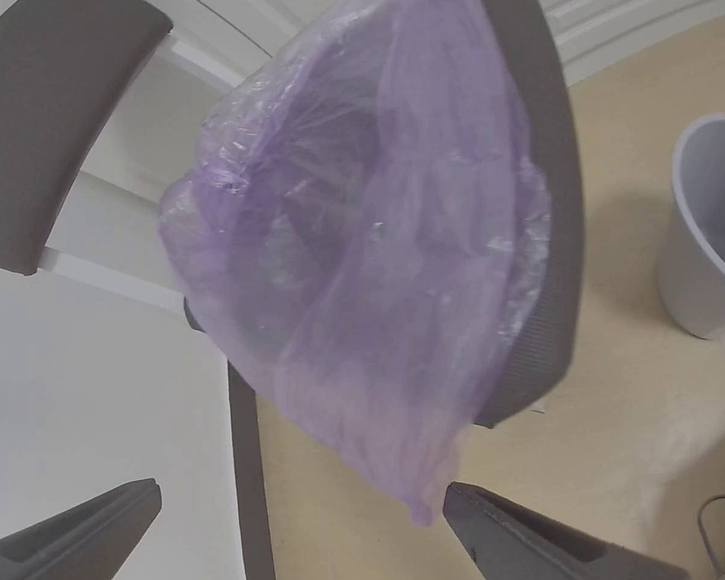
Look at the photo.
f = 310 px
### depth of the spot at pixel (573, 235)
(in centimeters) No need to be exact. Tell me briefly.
Roughly 14 cm.

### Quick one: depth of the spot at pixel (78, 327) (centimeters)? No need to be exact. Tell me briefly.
About 50 cm from the camera.

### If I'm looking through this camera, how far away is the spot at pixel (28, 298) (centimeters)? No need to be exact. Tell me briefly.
43 cm or so.

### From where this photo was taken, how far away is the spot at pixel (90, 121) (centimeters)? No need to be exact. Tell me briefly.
It's 25 cm away.

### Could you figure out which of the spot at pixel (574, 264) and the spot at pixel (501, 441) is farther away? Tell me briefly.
That would be the spot at pixel (501, 441).

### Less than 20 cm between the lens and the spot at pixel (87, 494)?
No.

